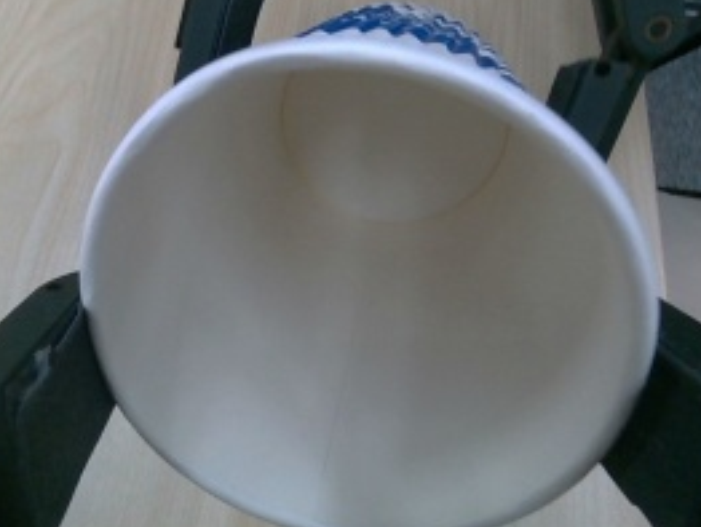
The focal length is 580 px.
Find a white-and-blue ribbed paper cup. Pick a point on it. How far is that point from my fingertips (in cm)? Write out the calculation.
Where the fingertips would meet: at (325, 300), depth ≈ 11.4 cm
White-and-blue ribbed paper cup: at (367, 268), depth ≈ 13.2 cm
Forward = object depth - fingertip depth = 13.2 - 11.4 = 1.8 cm
Right of the fingertips ≈ 1.1 cm
Down from the fingertips ≈ -0.6 cm
Distance = √(forward² + right² + down²) = √(1.8² + 1.1² + (-0.6)²) = 2.2 cm
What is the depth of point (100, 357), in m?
0.086
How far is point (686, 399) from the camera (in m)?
0.068
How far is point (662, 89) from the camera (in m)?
0.985
